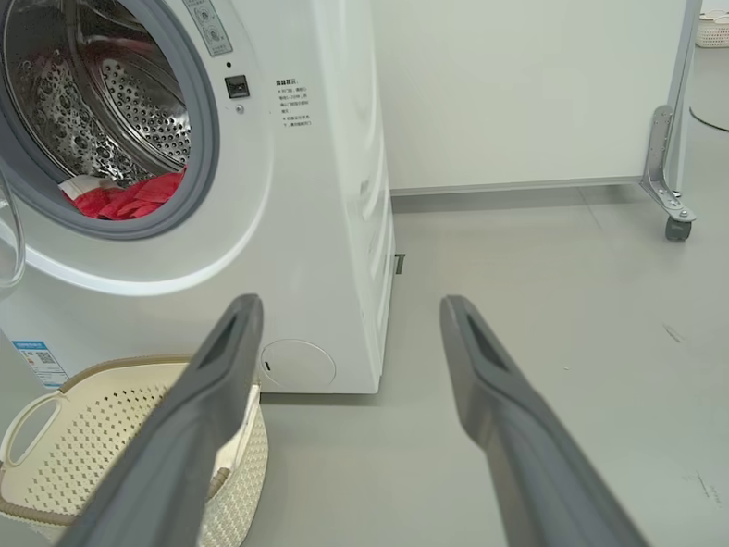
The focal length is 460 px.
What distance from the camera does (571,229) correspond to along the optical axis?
1.04 m

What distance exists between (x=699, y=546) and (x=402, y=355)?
0.43 m

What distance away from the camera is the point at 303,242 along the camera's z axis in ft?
1.70

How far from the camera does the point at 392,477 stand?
56.8 cm

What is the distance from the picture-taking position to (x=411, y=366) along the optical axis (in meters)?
0.73

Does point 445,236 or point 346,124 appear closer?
point 346,124

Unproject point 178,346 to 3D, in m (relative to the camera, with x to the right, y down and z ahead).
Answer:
(-0.264, 0.102, 0.626)

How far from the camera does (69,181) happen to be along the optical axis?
22.33 inches

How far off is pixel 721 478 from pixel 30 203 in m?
0.88

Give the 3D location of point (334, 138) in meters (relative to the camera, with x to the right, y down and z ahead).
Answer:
(-0.031, -0.132, 0.454)

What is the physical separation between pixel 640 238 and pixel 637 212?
4.92 inches

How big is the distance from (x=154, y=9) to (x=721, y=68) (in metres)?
2.30

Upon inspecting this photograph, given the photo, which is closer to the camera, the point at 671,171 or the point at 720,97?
the point at 671,171

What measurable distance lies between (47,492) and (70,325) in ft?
0.76

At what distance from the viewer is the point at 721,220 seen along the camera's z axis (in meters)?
1.00

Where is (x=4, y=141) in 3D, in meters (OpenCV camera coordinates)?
(-0.424, -0.157, 0.513)

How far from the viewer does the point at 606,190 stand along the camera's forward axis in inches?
46.60

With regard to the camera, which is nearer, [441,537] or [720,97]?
[441,537]

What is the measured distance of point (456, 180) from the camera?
107.9 cm

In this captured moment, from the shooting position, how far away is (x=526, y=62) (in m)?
0.93

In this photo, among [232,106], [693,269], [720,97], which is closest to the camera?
[232,106]

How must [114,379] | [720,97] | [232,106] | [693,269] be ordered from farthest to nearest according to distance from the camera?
[720,97]
[693,269]
[114,379]
[232,106]

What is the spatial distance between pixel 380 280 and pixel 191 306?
279mm
